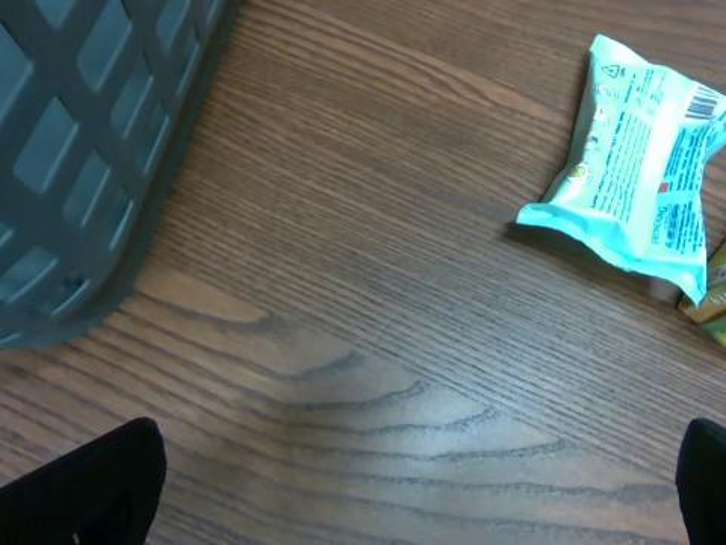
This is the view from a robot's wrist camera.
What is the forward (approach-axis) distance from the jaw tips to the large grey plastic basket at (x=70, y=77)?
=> roughly 2.4 inches
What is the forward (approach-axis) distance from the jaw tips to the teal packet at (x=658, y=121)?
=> roughly 6.8 inches
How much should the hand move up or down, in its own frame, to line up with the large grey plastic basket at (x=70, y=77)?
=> up 2.5 inches
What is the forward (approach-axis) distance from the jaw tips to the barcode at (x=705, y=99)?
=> roughly 7.2 inches
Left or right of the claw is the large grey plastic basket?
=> left
